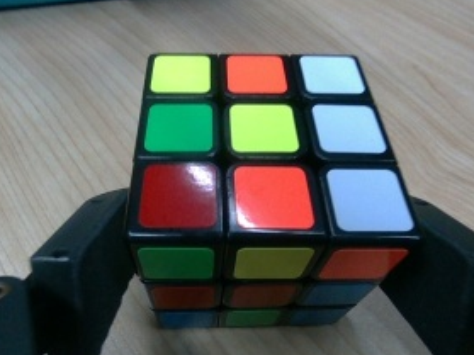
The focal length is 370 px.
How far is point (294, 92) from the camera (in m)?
0.076
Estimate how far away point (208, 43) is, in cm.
19.4
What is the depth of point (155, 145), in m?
0.068
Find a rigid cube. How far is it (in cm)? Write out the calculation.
Pixel: (264, 177)
Opposite edges: (129, 191), (405, 191)
Apparent size = 405 − 129 = 276 px
Physical size ≈ 4.7 cm
Depth = focal length × physical size ÷ apparent size = 370 × 4.7 ÷ 276 = 6.3 cm
